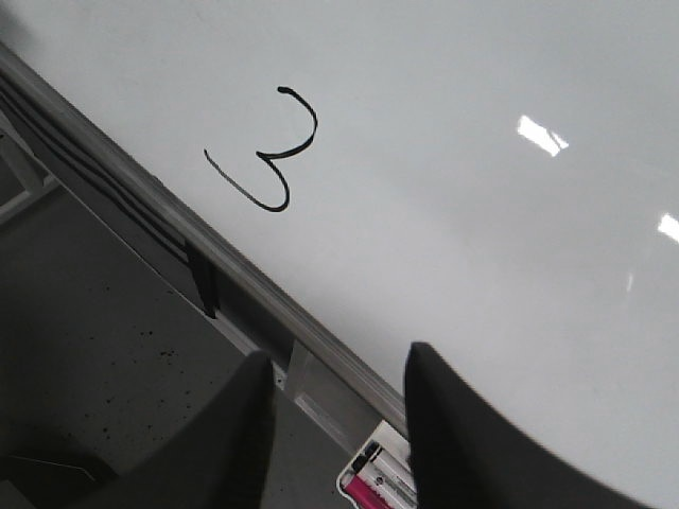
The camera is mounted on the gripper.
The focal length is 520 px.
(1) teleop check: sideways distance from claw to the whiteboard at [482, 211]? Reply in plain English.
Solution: The lateral move that lines the hand up with the whiteboard at [482, 211] is 7.5 centimetres right.
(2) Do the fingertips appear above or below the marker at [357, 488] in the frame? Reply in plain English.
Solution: In the frame, the fingertips are above the marker at [357, 488].
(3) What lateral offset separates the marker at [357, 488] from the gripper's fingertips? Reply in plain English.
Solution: Relative to the jaws, the side-to-side position of the marker at [357, 488] is 1.4 centimetres right.
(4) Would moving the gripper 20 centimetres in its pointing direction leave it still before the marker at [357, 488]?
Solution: yep
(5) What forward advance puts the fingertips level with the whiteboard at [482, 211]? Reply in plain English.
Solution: Projected onto the approach axis, the distance from the fingertips to the whiteboard at [482, 211] comes to 16.5 centimetres.
